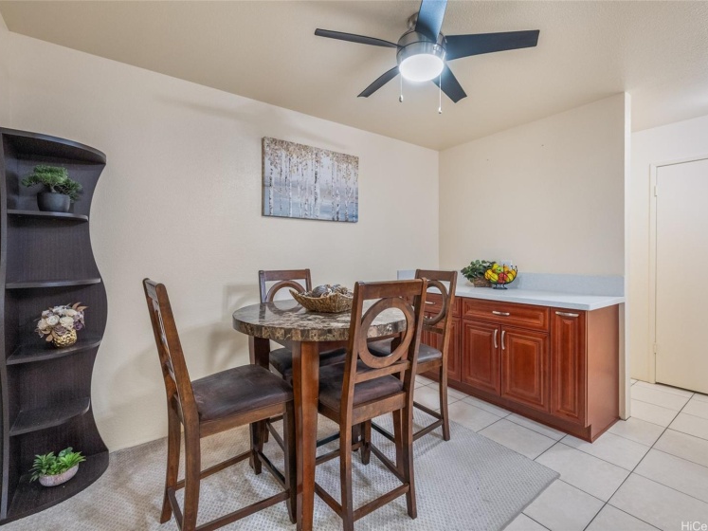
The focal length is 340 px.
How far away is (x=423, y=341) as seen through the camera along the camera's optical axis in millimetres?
3321

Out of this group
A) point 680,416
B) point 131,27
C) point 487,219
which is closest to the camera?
point 131,27

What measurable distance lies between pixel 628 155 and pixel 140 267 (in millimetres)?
3604

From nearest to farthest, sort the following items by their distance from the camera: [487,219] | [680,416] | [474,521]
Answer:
[474,521], [680,416], [487,219]

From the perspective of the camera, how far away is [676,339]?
301cm

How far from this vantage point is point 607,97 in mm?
2558

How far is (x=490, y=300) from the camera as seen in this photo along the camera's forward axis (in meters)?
2.64

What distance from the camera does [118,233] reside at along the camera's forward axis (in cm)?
219

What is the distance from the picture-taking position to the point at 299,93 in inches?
101

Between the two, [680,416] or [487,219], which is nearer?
[680,416]

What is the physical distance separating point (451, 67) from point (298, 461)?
2.41 metres

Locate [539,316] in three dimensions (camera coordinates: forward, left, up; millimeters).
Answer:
(2366, -1314, -357)

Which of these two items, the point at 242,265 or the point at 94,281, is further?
the point at 242,265

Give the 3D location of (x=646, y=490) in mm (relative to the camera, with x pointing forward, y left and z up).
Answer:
(1720, -1517, -1163)

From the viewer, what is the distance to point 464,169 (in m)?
3.69

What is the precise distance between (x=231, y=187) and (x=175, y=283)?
80 centimetres

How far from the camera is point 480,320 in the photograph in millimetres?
2741

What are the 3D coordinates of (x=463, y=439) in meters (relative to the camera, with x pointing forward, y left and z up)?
(2.24, -0.74, -1.16)

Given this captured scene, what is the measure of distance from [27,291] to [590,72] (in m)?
3.64

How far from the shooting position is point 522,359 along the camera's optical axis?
2.48 meters

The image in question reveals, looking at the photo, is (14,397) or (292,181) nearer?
(14,397)

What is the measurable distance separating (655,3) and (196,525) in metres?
3.25

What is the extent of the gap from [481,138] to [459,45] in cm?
199
